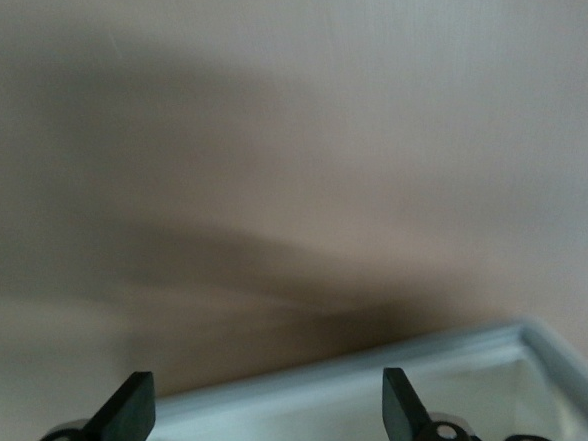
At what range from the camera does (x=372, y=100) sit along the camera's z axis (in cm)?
18.8

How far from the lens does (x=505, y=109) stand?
0.194m

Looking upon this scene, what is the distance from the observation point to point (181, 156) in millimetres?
192

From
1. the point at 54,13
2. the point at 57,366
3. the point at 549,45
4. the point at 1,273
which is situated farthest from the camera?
the point at 57,366

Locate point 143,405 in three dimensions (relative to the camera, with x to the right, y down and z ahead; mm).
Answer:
(-54, 67, 138)

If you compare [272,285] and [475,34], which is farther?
[272,285]

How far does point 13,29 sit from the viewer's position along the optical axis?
0.164 meters

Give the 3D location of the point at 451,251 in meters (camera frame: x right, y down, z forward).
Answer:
(0.093, 0.018, 0.227)

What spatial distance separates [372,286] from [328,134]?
0.097 m

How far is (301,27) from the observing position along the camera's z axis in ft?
0.563

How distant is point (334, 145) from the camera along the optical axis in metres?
0.195

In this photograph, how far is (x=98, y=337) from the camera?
0.235m

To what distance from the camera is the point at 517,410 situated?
240mm

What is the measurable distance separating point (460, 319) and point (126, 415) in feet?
0.679

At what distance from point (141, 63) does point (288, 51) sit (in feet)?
0.215

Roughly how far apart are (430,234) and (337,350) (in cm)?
9.8

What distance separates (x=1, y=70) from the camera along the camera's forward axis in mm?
170

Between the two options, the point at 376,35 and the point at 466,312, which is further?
the point at 466,312

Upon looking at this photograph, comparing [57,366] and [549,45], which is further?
[57,366]

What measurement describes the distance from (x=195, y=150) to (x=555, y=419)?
244 mm

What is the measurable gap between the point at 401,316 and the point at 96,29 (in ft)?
0.733

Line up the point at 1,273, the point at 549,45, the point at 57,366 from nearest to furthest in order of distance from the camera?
the point at 549,45, the point at 1,273, the point at 57,366

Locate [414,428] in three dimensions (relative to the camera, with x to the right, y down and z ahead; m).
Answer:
(0.035, 0.061, 0.111)
